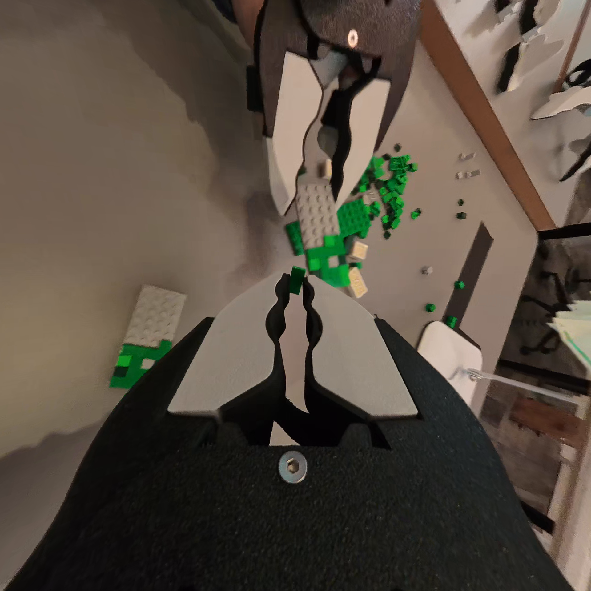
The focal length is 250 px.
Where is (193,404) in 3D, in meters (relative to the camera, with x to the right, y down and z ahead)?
(-0.027, 0.028, 0.064)

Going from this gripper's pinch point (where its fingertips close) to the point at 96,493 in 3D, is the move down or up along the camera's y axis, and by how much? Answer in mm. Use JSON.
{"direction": "down", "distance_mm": 48}

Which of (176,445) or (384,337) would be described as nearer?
(176,445)

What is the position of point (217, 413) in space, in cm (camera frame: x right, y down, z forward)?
(-2.0, 3.0, 6.3)

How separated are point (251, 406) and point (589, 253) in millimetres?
3669

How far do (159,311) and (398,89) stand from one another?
0.763 feet

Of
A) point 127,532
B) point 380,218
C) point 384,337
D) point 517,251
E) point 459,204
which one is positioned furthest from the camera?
point 517,251

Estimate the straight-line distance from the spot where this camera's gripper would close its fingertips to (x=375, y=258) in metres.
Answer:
0.193

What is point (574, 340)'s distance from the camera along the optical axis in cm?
22.5

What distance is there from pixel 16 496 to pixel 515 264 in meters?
0.696

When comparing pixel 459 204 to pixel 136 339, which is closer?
pixel 136 339

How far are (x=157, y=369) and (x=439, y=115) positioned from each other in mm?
447

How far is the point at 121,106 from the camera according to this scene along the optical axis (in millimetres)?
182

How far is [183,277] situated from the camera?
20.9cm

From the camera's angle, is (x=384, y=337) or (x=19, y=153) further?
(x=19, y=153)

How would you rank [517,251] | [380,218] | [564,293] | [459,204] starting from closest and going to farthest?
1. [380,218]
2. [459,204]
3. [517,251]
4. [564,293]

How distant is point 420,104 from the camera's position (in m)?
0.321

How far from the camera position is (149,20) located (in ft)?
0.610

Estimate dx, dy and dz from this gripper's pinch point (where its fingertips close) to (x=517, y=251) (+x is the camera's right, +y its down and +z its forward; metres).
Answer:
(0.413, -0.072, 0.318)

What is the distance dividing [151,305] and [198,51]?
8.24 inches

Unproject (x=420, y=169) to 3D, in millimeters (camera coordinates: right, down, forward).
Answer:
(166, -168, 330)

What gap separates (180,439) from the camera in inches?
2.25

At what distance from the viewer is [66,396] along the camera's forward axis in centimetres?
17.8

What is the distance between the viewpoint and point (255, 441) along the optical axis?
24.5 cm

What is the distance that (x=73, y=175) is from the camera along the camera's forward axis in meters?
0.172

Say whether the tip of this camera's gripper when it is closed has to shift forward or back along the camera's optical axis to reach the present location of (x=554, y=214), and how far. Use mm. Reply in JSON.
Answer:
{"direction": "forward", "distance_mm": 311}

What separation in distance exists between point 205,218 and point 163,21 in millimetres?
148
